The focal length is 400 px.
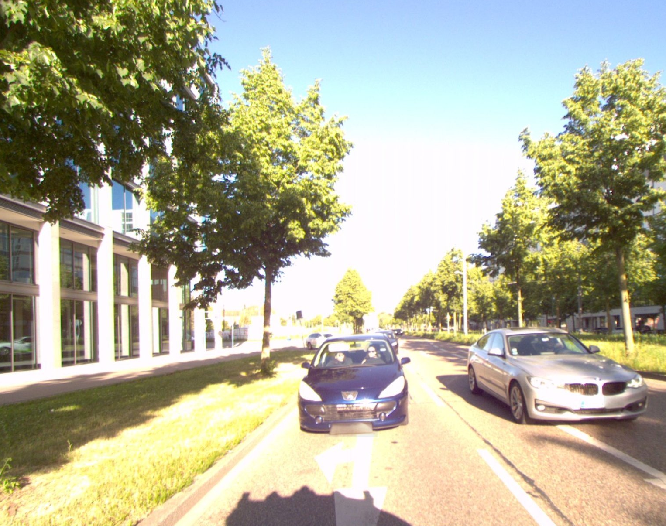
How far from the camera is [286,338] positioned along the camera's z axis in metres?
58.6

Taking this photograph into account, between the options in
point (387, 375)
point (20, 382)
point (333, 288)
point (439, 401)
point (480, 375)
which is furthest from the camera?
point (333, 288)

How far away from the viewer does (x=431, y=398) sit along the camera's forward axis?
8681mm

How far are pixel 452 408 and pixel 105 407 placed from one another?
7685 millimetres

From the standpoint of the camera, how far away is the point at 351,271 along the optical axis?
177ft

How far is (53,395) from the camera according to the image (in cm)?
1154

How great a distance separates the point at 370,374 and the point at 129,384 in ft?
35.4

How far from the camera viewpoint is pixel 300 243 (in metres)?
12.2

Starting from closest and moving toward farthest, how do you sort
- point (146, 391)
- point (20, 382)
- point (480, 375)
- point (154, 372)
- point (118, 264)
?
1. point (480, 375)
2. point (146, 391)
3. point (20, 382)
4. point (154, 372)
5. point (118, 264)

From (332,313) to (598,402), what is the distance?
4706 centimetres

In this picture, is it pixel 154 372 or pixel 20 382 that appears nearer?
pixel 20 382

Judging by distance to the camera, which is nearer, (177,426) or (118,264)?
(177,426)

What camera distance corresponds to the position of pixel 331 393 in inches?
223

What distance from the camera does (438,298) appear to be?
51.8 meters

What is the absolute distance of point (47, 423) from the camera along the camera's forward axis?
755 cm

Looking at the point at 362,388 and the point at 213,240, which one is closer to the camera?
the point at 362,388

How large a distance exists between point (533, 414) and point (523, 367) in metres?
1.02

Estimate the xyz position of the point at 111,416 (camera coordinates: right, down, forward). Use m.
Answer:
(-4.43, 3.10, 8.09)

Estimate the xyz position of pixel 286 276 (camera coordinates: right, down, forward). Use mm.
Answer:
(-1908, 642, 17542)

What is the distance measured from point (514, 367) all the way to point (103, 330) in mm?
22443

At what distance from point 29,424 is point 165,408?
89.1 inches

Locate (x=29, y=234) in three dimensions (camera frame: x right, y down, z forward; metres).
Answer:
(-14.79, -1.15, 21.79)

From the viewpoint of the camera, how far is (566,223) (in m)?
14.4
